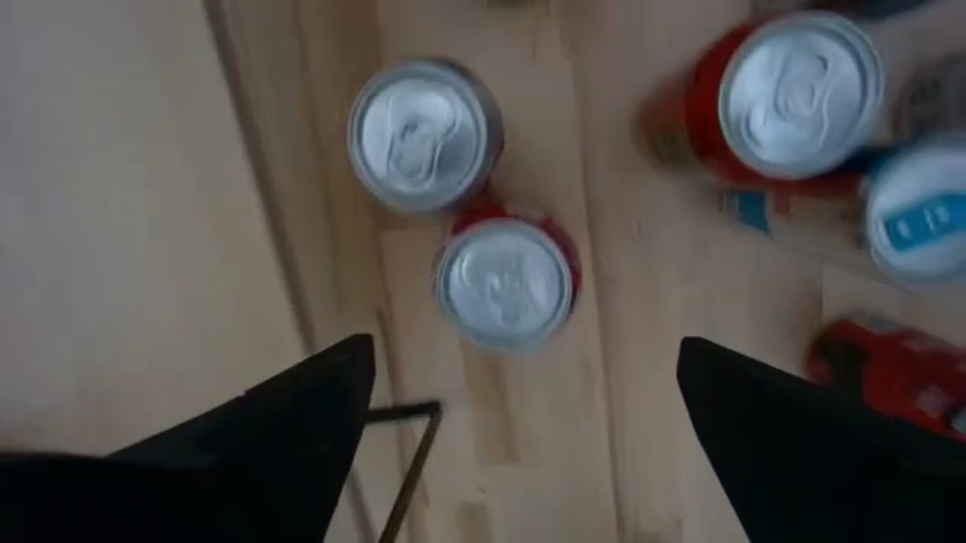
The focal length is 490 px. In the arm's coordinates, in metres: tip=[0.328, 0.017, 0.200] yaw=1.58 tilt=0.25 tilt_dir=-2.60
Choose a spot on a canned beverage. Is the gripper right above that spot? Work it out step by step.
Canned beverage: pixel (424, 119)
Going straight down, the gripper lands at: (541, 296)
Gap right in the image ≈ -0.044 m
Gap up in the image ≈ 0.068 m
Image right, in the arm's axes = (cos(yaw), sin(yaw)) = (cos(1.58), sin(1.58)) = (-0.009, 1.000)
Image up, in the arm's axes = (-sin(yaw), cos(yaw)) = (-1.000, -0.009)
Move = gap right × image right + gap up × image up = -0.044 × (-0.009, 1.000) + 0.068 × (-1.000, -0.009) = (-0.068, -0.045) m
Target = tip + move = (0.328, 0.017) + (-0.068, -0.045) = (0.260, -0.028) m
Length of the move = √((-0.068)² + (-0.045)²) = 0.082 m
Lined up (within 0.02 m)? 0.082 ≥ 0.02, so no
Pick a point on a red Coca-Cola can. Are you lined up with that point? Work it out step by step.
Red Coca-Cola can: pixel (766, 115)
Going straight down, the gripper lands at: (541, 296)
Gap right in the image ≈ 0.078 m
Gap up in the image ≈ 0.066 m
Image right, in the arm's axes = (cos(yaw), sin(yaw)) = (cos(1.58), sin(1.58)) = (-0.009, 1.000)
Image up, in the arm's axes = (-sin(yaw), cos(yaw)) = (-1.000, -0.009)
Move = gap right × image right + gap up × image up = 0.078 × (-0.009, 1.000) + 0.066 × (-1.000, -0.009) = (-0.067, 0.077) m
Target = tip + move = (0.328, 0.017) + (-0.067, 0.077) = (0.261, 0.094) m
Length of the move = √((-0.067)² + 0.077²) = 0.102 m
Lined up (within 0.02 m)? 0.102 ≥ 0.02, so no
